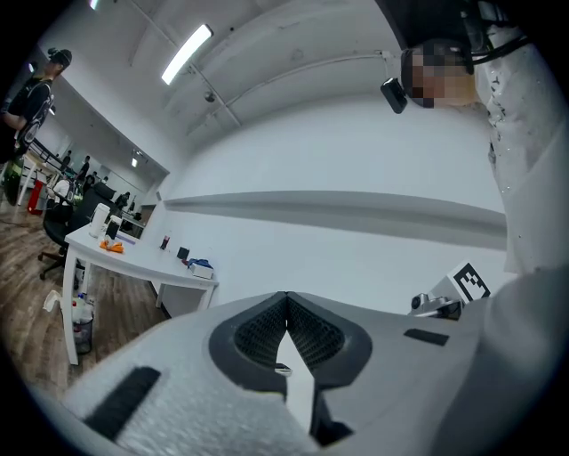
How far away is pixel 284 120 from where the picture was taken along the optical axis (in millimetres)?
1449

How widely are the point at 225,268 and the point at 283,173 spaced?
2.866 feet

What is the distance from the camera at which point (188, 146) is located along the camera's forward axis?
2.689 metres

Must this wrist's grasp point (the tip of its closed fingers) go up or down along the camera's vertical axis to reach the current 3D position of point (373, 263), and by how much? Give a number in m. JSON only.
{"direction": "down", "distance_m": 0.144}

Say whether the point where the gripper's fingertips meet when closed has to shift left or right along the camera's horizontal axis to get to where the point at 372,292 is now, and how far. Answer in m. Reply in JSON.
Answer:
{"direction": "right", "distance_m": 0.427}

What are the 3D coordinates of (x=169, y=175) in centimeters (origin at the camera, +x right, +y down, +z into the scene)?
(-271.1, -119.1, 245.3)

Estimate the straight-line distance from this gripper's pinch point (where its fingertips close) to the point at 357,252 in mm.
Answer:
700

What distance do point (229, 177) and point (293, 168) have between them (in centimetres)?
72.3

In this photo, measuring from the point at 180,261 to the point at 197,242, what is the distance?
0.924 ft

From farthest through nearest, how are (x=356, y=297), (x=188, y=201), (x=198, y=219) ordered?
(x=188, y=201) > (x=198, y=219) > (x=356, y=297)

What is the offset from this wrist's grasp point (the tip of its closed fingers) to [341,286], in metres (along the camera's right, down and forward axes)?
(0.289, 0.265, 0.532)

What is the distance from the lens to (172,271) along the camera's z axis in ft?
2.369

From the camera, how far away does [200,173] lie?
1.801m

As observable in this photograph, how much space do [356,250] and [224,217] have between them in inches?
47.15

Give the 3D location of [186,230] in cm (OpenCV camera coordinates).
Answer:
(-132.6, 5.8, 156.2)

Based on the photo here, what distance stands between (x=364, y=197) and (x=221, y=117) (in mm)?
2855

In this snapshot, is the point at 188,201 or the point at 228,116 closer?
the point at 188,201

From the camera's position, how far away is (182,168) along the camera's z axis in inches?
105.71

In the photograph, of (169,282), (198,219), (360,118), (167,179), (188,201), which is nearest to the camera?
(169,282)

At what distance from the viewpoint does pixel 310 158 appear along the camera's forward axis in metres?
0.916

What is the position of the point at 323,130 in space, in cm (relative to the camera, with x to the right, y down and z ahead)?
(34.0, -85.8, 103.6)

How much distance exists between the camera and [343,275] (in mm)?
662

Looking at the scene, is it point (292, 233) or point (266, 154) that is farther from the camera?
point (266, 154)

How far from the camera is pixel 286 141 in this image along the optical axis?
1.172m

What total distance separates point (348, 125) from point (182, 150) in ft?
11.878

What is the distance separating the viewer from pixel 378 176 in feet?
2.111
